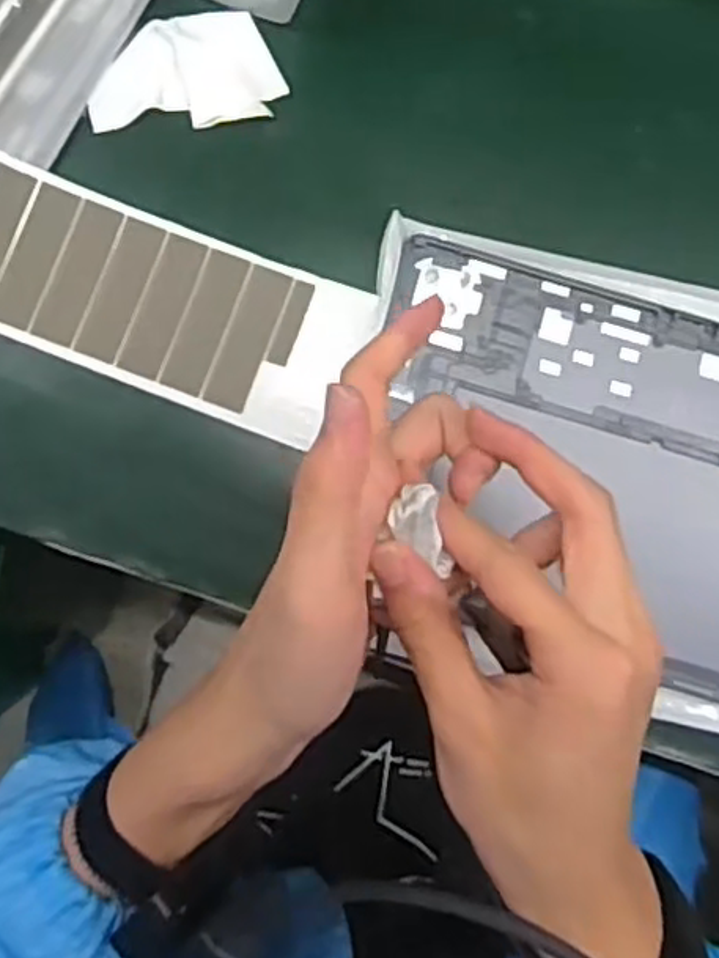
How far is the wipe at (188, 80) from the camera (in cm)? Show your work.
Endpoints: (87, 116), (289, 86)
Physical span: about 10.0 cm
Span in the image = sqrt((289 - 87)^2 + (116 - 86)^2) = 204 px
Focal length: about 940 px
Depth = focal length * physical span / span in the image = 940 * 10.0 / 204 = 46.1 cm
